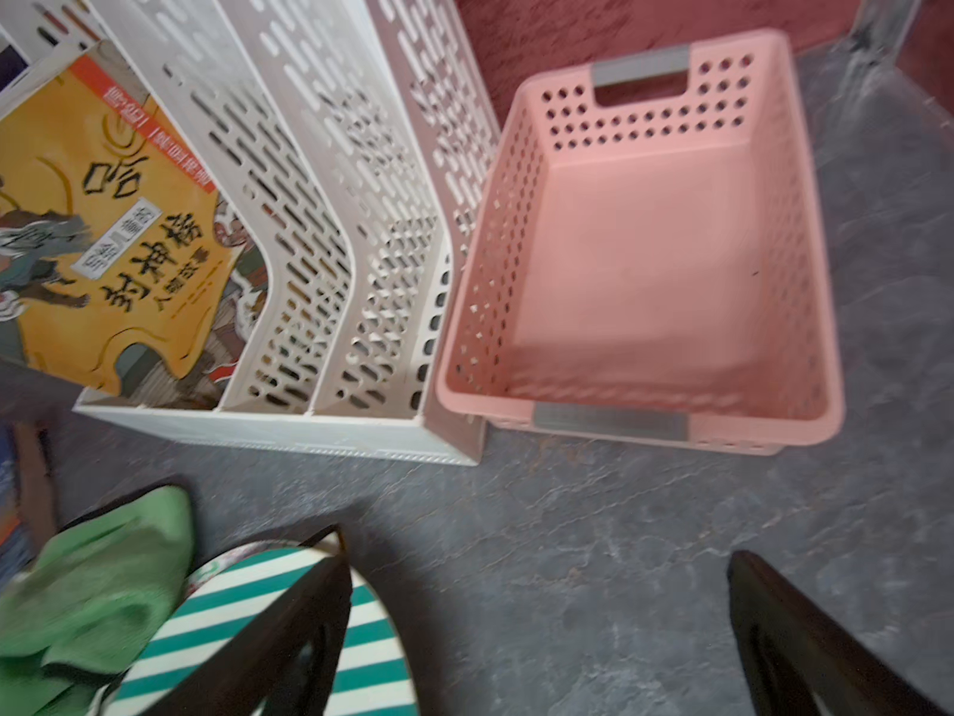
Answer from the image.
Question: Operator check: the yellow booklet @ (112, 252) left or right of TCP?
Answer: Left.

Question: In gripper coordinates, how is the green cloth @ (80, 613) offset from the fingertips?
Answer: 31.4 cm left / 18.7 cm down / 10.7 cm forward.

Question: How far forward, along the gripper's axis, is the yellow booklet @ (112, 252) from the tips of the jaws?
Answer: 19.4 cm.

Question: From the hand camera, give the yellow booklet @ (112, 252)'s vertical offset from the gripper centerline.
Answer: 2.5 cm up.

